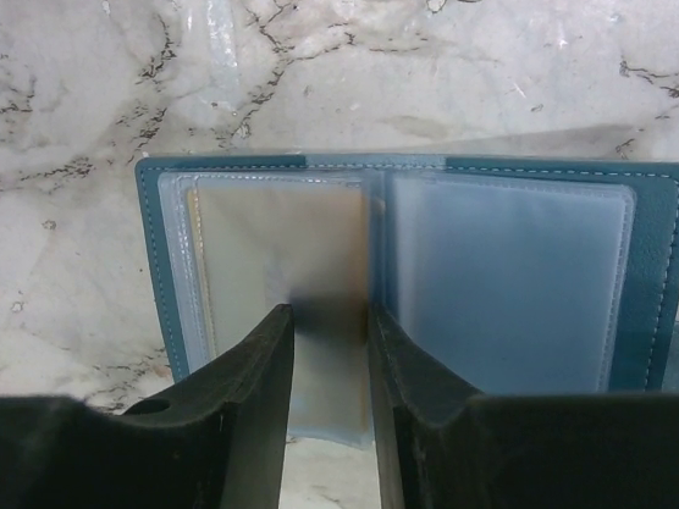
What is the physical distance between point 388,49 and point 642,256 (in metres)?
0.085

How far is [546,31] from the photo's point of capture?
12.0 cm

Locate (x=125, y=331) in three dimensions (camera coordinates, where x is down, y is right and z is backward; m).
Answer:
(0.030, -0.083, -0.187)

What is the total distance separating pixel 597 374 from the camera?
130mm

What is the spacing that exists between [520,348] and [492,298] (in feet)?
0.056

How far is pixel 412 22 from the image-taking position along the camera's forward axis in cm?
12.7

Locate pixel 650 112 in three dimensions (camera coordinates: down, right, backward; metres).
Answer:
(-0.037, 0.080, -0.121)

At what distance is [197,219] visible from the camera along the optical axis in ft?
0.469

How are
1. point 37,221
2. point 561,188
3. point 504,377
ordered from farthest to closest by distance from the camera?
1. point 37,221
2. point 504,377
3. point 561,188

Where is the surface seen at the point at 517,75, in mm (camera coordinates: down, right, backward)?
(-47, 47, -125)

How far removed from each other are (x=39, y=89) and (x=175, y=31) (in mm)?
55

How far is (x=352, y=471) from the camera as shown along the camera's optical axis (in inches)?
7.30

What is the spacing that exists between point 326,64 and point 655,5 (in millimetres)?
83

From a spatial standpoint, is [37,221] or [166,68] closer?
[166,68]

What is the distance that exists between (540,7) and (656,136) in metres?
0.045

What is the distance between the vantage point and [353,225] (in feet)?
0.435

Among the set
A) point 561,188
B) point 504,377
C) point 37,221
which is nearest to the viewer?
point 561,188

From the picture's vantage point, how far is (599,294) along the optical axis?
12.2 centimetres

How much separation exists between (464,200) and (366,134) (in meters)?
0.036

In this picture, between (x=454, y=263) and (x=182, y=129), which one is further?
(x=182, y=129)

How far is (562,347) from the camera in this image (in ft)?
0.427

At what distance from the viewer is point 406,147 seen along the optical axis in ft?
0.453

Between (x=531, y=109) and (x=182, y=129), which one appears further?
(x=182, y=129)
